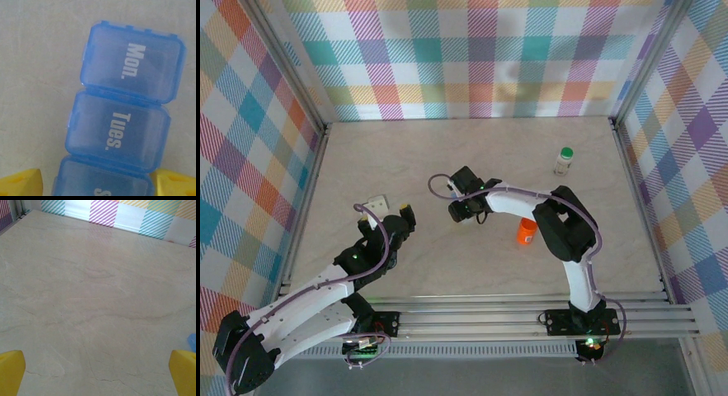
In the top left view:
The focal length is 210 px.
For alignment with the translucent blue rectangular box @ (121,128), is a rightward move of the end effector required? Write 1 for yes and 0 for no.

1

